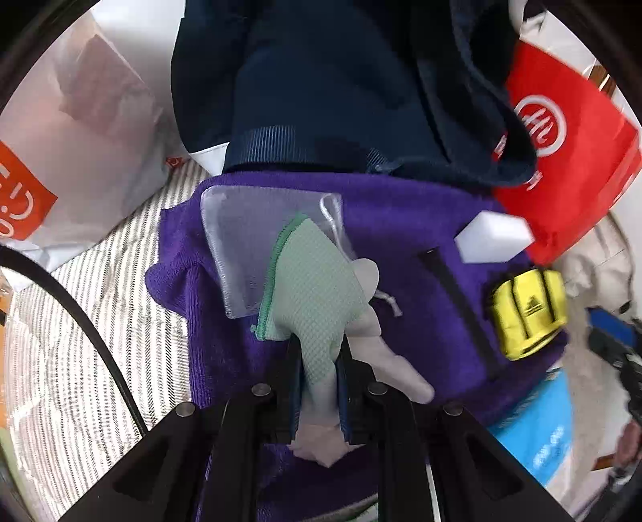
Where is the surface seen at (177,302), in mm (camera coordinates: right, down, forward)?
(-77, 13, 120)

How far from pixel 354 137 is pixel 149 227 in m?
0.20

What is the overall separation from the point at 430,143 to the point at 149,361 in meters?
0.32

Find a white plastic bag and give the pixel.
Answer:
(80, 140)

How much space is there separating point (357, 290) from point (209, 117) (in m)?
0.18

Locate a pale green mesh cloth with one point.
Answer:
(313, 281)

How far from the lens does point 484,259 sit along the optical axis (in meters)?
0.21

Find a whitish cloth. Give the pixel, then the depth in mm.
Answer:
[384,361], 121 mm

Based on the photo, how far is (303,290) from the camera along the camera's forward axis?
108 millimetres

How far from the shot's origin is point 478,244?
196mm

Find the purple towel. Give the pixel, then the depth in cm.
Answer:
(401,224), 21.6 cm

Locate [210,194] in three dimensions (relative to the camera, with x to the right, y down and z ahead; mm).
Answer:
(-70, -55, 144)

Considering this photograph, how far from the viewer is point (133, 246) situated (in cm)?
16.3

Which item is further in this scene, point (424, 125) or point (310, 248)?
point (424, 125)

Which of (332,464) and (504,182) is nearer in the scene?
(332,464)

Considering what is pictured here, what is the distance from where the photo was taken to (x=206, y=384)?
0.10 m

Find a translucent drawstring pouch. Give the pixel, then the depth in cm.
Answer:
(240, 240), 14.7 cm

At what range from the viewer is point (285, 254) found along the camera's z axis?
11.3cm

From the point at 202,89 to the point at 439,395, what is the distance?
0.30 metres

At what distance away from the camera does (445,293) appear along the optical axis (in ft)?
0.63

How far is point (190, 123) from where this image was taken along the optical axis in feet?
0.52
